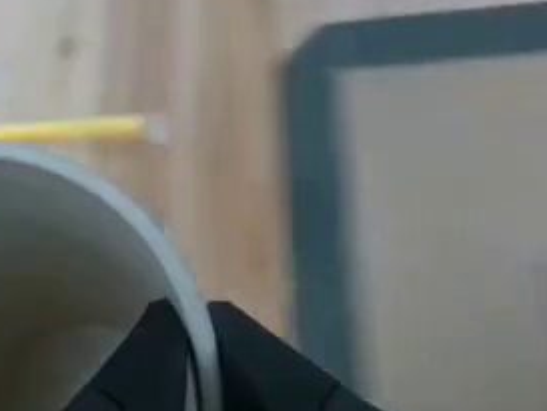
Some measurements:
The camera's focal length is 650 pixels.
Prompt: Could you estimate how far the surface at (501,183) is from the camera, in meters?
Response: 0.273 meters

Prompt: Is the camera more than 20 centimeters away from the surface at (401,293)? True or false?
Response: true

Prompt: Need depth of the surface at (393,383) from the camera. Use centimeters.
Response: 24.2 centimeters

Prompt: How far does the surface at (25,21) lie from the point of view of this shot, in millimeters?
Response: 320 millimeters

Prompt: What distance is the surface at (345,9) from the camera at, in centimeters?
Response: 31.2 centimeters

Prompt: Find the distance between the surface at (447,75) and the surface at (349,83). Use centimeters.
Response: 4.0 centimeters

